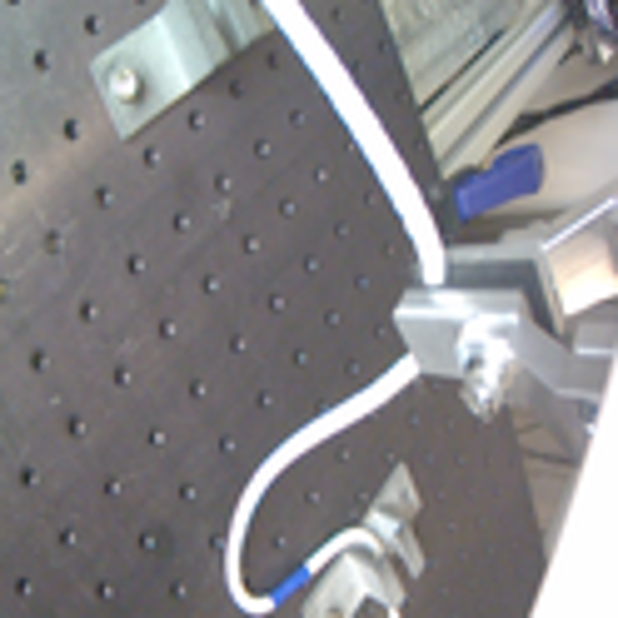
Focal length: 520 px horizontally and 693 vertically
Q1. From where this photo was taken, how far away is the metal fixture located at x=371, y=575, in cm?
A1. Around 27.6cm

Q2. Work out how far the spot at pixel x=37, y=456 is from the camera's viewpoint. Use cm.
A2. Around 18.5cm

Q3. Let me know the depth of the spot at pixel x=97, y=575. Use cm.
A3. Around 19.9cm

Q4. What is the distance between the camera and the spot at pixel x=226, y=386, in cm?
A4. Around 23.5cm

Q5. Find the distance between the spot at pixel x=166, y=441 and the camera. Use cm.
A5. Around 21.8cm

